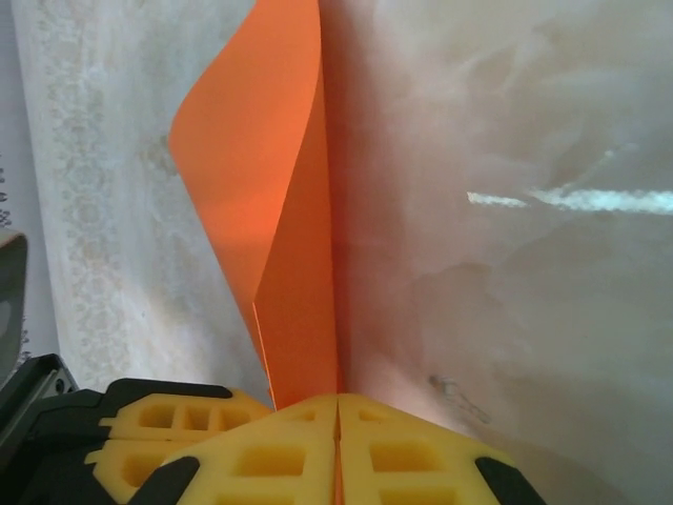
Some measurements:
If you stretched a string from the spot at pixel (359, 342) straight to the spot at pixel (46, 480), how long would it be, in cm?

I'd say 8.9 cm.

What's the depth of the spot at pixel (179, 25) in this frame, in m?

Roughly 0.170 m from the viewpoint.

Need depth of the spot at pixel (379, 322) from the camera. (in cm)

Somewhere near 10.6 cm.

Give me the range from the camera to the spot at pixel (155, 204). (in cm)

The spot at pixel (155, 204) sits about 21.8 cm away.

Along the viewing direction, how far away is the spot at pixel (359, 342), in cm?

11.2 cm.

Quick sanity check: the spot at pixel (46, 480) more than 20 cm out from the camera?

No

